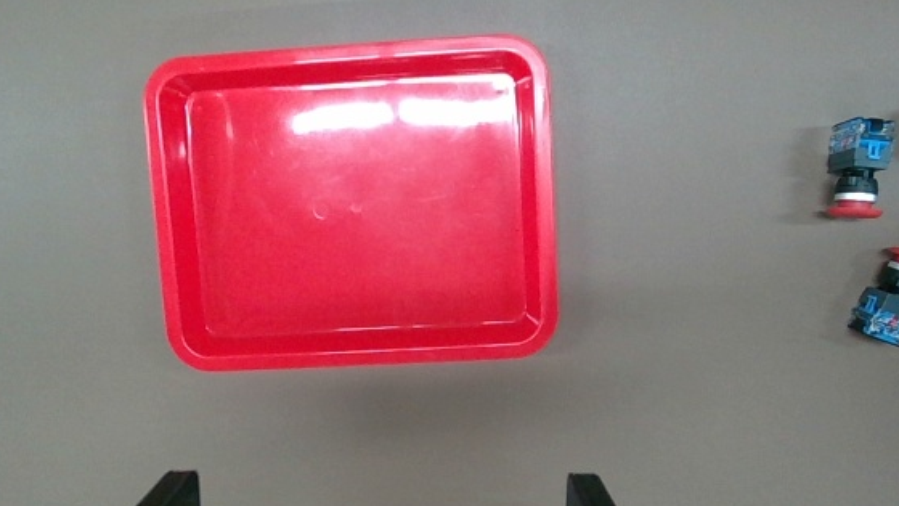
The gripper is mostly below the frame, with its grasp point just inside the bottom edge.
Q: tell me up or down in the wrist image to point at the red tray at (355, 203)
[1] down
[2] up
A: [2] up
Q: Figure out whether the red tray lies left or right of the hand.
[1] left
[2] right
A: [1] left
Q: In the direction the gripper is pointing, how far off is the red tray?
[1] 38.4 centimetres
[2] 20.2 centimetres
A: [1] 38.4 centimetres
